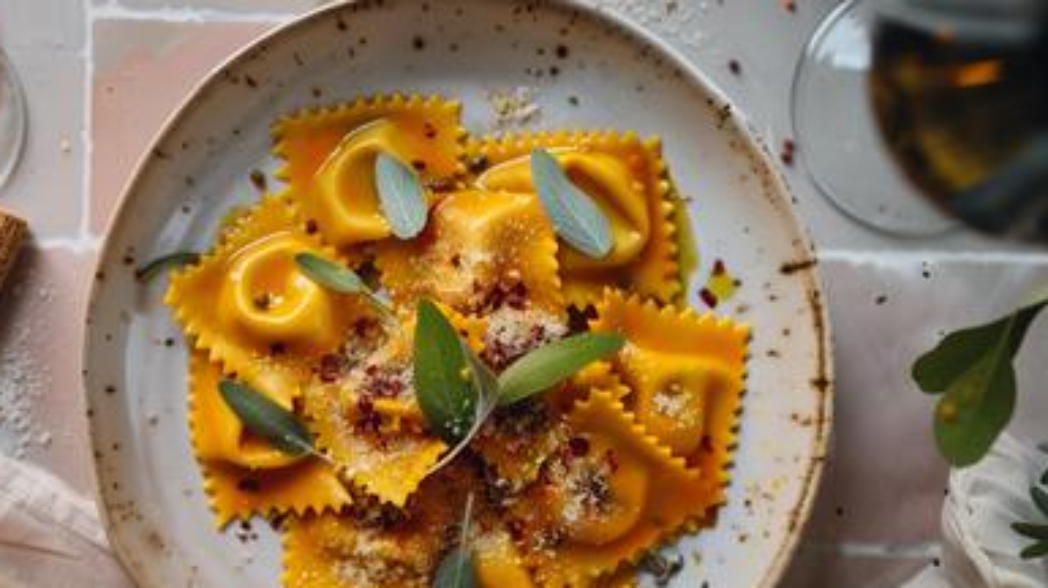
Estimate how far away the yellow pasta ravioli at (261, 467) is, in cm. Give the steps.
Opposite edges: (190, 358), (351, 501)
True size: about 8.0 cm
Size in pixels = sqrt((351 - 190)^2 + (501 - 358)^2) = 215 px
Focal length: about 1500 px
Distance = focal length * true size / size in pixels = 1500 * 8.0 / 215 = 55.8 cm
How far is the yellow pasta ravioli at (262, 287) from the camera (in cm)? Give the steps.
Opposite edges: (176, 271), (298, 396)
True size: about 6.5 cm
Size in pixels = sqrt((298 - 176)^2 + (396 - 271)^2) = 175 px
Distance = focal length * true size / size in pixels = 1500 * 6.5 / 175 = 55.7 cm
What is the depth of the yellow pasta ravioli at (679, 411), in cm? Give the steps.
Opposite edges: (708, 314), (708, 507)
True size: about 7.1 cm
Size in pixels = 507 - 314 = 193 px
Distance = focal length * true size / size in pixels = 1500 * 7.1 / 193 = 55.2 cm
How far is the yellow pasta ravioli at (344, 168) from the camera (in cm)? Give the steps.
Opposite edges: (274, 151), (463, 151)
True size: about 7.0 cm
Size in pixels = 463 - 274 = 189 px
Distance = focal length * true size / size in pixels = 1500 * 7.0 / 189 = 55.6 cm
